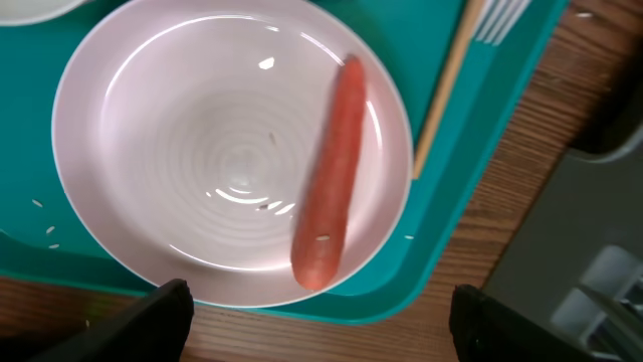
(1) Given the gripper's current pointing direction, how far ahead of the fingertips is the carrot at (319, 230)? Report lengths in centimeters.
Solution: Around 9.0 cm
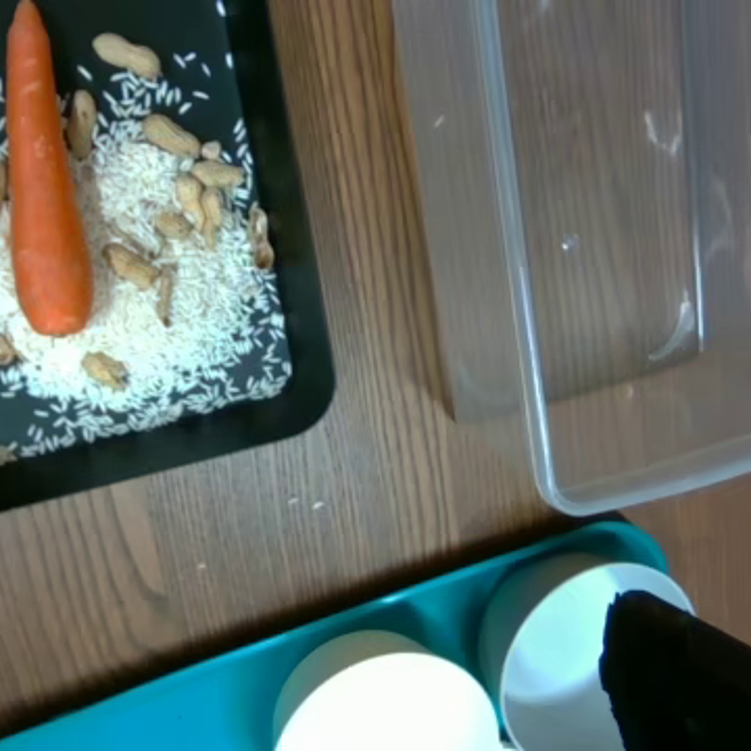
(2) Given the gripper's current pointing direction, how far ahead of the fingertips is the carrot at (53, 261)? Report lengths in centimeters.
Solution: Around 19.2 cm
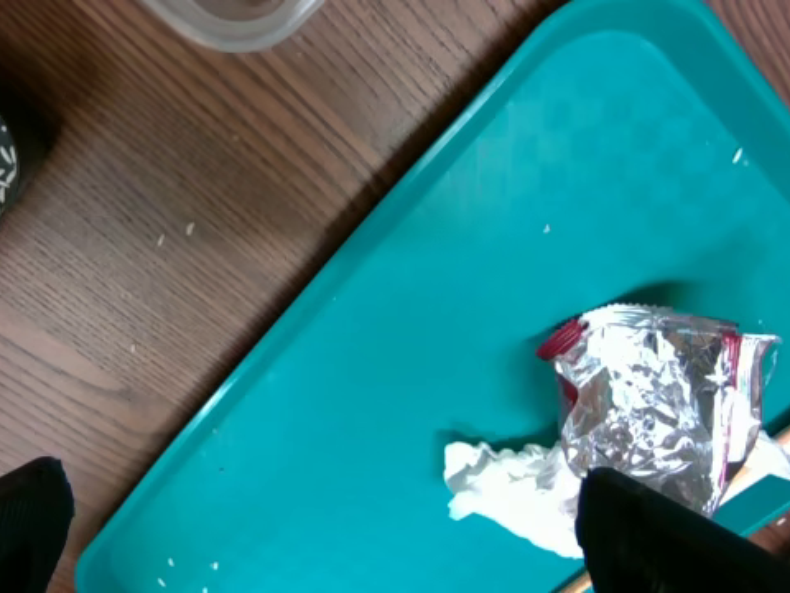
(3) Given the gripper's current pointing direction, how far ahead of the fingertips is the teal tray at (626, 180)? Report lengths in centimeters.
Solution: Around 15.6 cm
